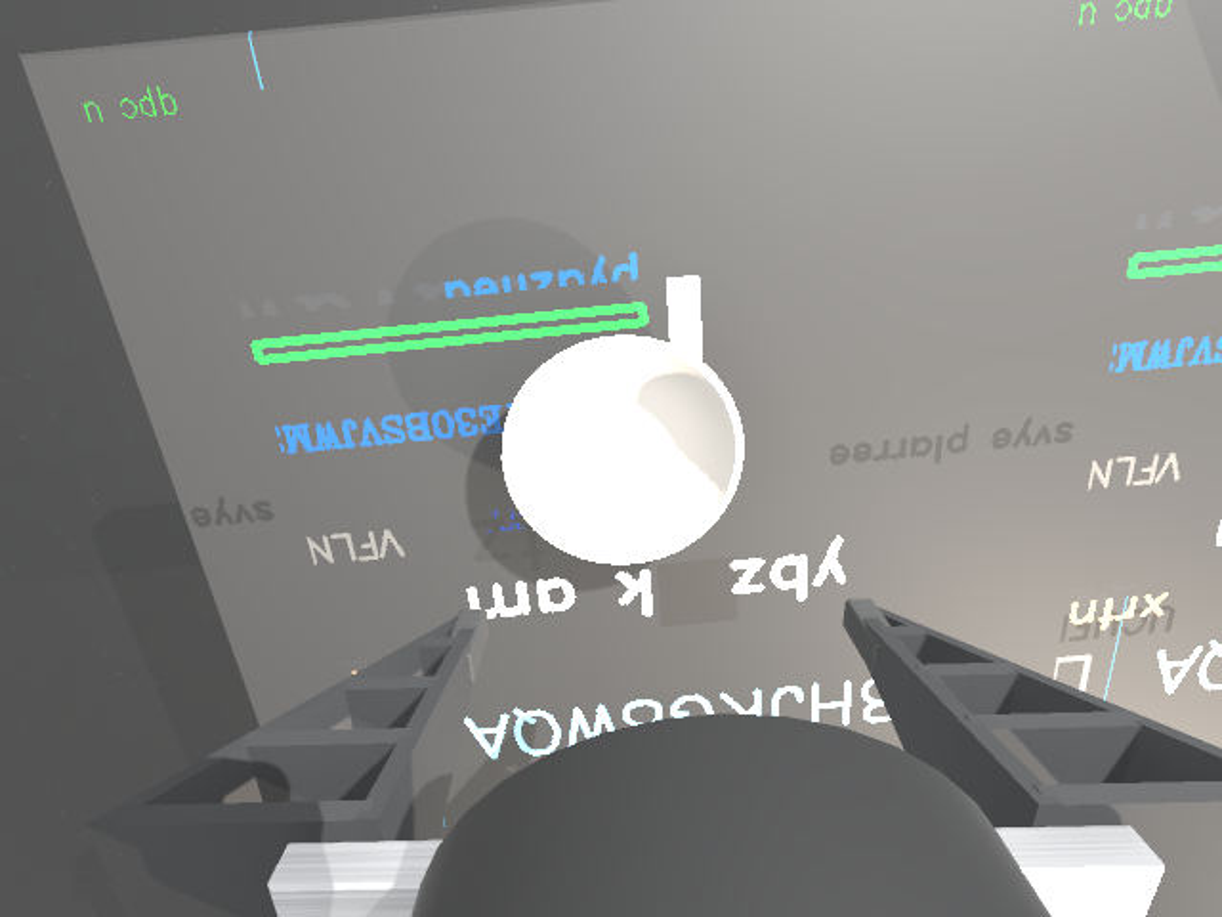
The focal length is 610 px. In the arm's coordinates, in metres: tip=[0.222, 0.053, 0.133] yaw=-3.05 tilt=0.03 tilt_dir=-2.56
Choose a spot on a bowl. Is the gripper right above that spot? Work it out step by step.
Bowl: pixel (623, 449)
Spot straight below the gripper: (631, 444)
Error right in the picture ≈ -0.003 m
Error up in the picture ≈ -0.003 m
Picture right, in the arm's axes = (cos(yaw), sin(yaw)) = (cos(-3.05), sin(-3.05)) = (-0.996, -0.091)
Picture up, in the arm's axes = (-sin(yaw), cos(yaw)) = (0.091, -0.996)
Move = error right · picture right + error up · picture up = -0.003 · (-0.996, -0.091) + (-0.003) · (0.091, -0.996) = (0.003, 0.003) m
New position = tip + move = (0.222, 0.053) + (0.003, 0.003) = (0.225, 0.056) m
Length of the move = √(0.003² + 0.003²) = 0.004 m
Lined up (within 0.02 m)? 0.004 < 0.02, so yes
